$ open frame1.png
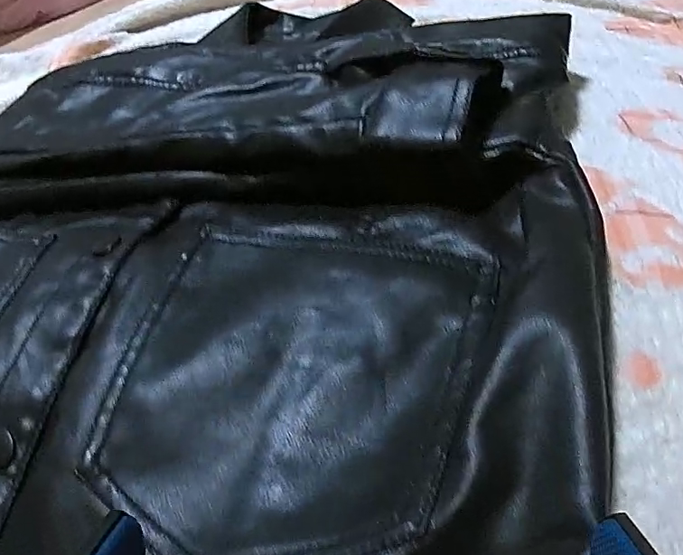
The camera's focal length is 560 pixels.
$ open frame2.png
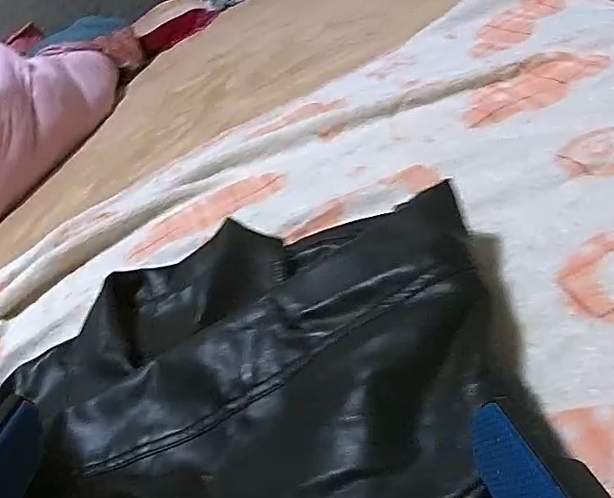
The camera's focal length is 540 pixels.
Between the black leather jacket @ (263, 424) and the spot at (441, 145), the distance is 28.0cm.
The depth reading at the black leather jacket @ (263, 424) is 24.2cm.
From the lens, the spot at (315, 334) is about 27.5cm away.
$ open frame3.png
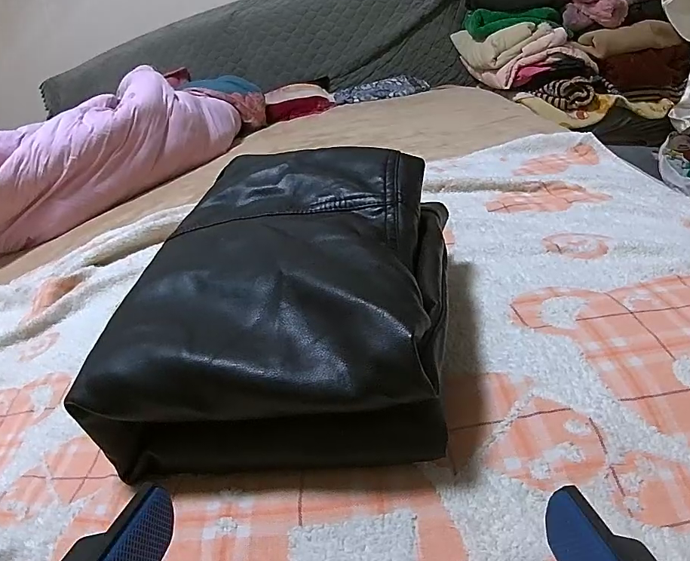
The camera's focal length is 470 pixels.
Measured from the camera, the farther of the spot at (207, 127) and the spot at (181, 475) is the spot at (207, 127).
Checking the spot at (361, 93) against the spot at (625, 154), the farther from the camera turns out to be the spot at (361, 93).
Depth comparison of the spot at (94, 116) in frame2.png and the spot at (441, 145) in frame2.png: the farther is the spot at (94, 116) in frame2.png.
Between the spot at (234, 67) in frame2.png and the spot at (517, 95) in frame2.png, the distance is 66.7cm.
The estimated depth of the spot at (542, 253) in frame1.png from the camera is 20.7cm.
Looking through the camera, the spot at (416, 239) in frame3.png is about 29.3cm away.
